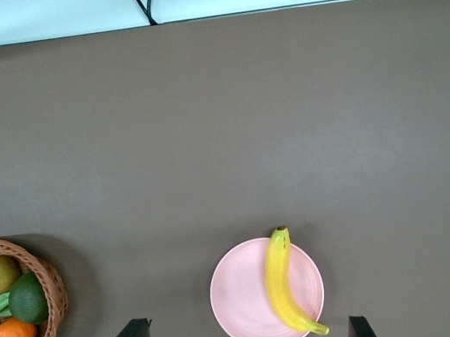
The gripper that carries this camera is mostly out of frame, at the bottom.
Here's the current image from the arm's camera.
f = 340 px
Q1. Along the approach axis only, how far from the fingertips to the banana at (286,284)?
Options: 12 cm | 22 cm | 40 cm | 7 cm
A1. 40 cm

Q2. Determine whether the banana at (286,284) is positioned to the right of the gripper in the frame.
Options: No | Yes
A2. Yes

